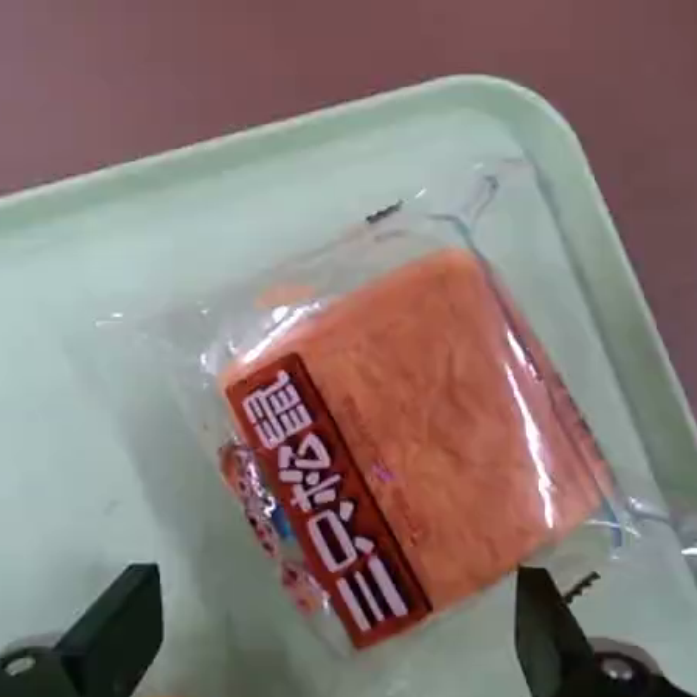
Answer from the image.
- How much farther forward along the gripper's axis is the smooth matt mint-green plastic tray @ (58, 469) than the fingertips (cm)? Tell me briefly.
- The smooth matt mint-green plastic tray @ (58, 469): 2.0 centimeters.
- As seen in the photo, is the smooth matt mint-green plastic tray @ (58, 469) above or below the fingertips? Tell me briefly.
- The smooth matt mint-green plastic tray @ (58, 469) appears above the fingertips in the photo.
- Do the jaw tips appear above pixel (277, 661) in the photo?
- Yes.
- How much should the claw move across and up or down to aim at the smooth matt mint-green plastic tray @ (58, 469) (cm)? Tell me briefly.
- Shift 8.4 centimeters to the left and 2.2 centimeters up.
